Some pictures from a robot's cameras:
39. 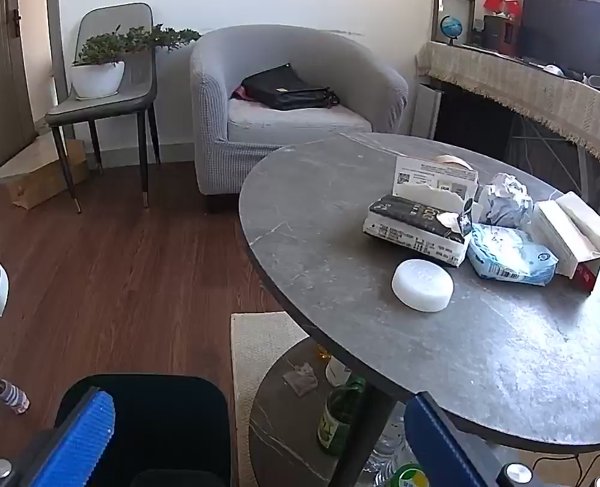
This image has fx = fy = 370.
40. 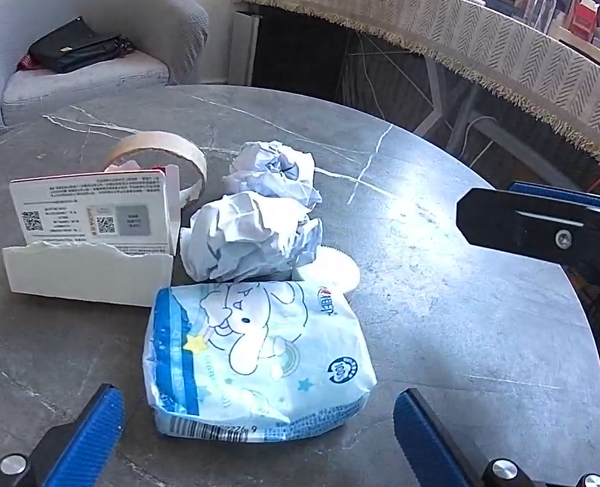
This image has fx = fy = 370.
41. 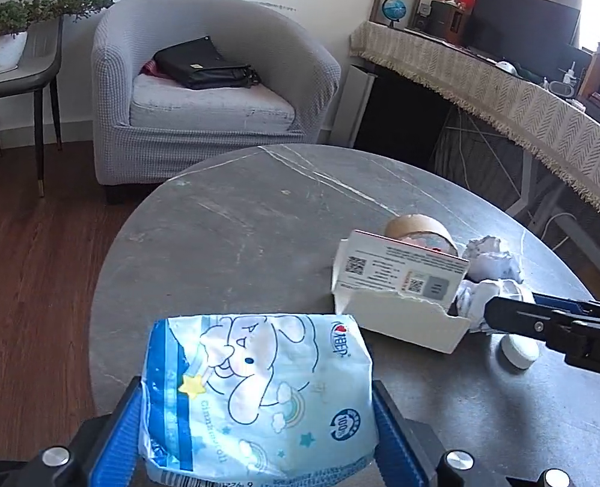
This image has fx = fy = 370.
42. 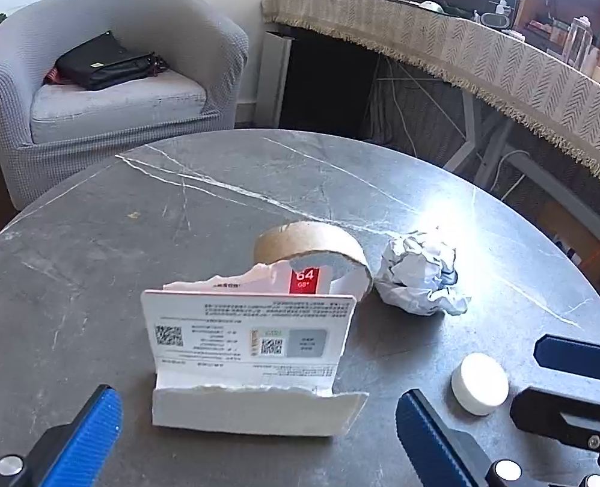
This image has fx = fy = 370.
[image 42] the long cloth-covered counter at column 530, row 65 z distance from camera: 64 cm
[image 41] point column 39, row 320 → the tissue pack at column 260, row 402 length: 83 cm
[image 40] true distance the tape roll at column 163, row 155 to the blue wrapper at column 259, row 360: 11 cm
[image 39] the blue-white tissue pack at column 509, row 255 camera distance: 26 cm
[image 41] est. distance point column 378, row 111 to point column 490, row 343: 147 cm
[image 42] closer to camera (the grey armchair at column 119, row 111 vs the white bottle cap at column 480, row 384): the white bottle cap
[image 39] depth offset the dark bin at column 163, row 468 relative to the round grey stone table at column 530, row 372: 37 cm
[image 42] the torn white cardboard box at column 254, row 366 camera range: 14 cm
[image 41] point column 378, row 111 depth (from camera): 153 cm
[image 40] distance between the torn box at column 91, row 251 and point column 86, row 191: 3 cm
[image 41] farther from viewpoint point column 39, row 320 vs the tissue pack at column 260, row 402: point column 39, row 320
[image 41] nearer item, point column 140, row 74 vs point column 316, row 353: point column 316, row 353
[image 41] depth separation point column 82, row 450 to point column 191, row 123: 89 cm
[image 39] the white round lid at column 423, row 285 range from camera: 22 cm
